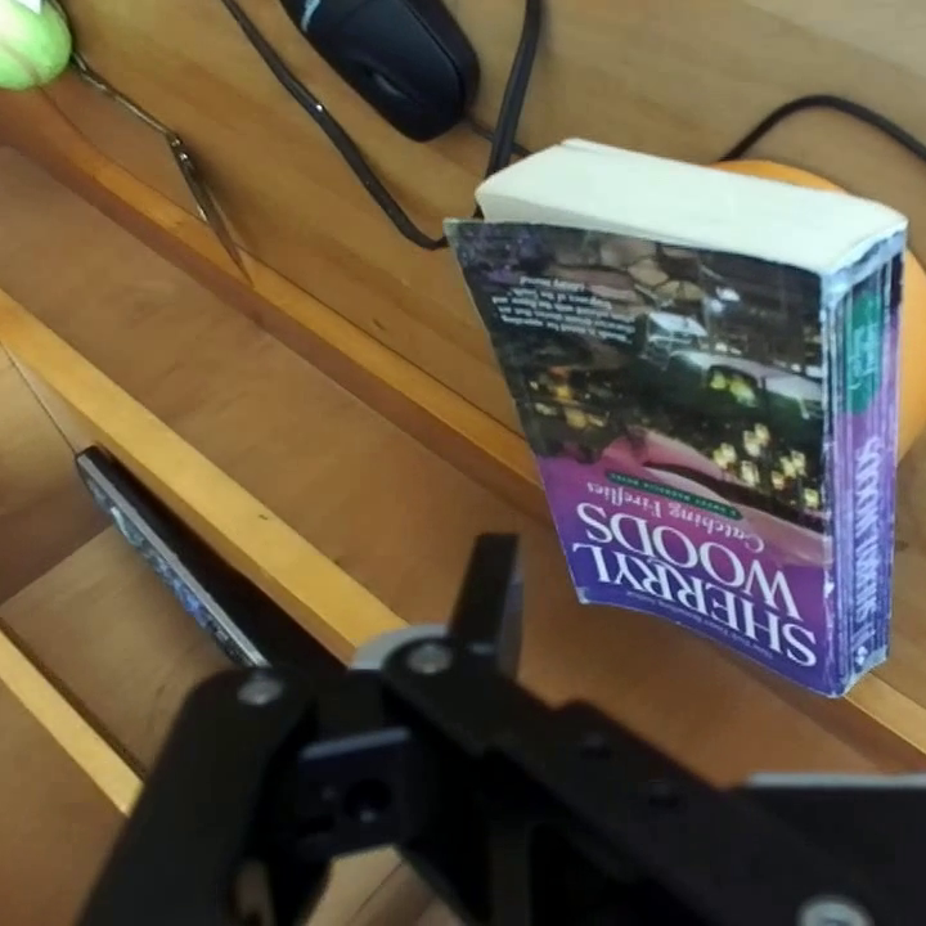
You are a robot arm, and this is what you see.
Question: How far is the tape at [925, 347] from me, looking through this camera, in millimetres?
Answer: 276 mm

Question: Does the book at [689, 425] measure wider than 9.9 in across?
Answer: No

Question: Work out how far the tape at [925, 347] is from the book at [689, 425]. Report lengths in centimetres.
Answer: 7.8 cm

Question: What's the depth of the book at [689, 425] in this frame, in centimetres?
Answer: 25.6 cm

